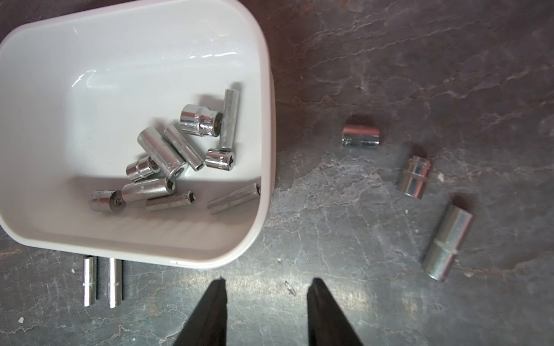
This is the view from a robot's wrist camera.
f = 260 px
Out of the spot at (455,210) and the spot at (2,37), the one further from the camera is the spot at (2,37).
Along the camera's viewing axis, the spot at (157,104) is 23.1 cm out.
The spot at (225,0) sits 14.4 cm from the camera.
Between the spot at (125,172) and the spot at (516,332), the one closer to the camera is the spot at (516,332).
